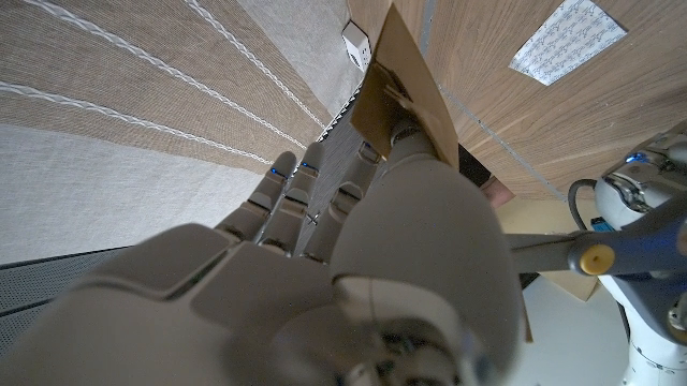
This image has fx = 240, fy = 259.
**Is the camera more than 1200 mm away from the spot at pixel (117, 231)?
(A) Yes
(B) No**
B

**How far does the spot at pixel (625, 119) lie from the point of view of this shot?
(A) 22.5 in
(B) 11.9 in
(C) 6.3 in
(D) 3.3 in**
B

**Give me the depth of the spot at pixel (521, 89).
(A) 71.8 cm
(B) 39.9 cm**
B

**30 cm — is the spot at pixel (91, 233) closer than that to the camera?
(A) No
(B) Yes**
A

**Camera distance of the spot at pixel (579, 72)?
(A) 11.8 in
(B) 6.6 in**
A

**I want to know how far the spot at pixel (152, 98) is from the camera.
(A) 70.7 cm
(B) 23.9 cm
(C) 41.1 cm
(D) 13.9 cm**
C

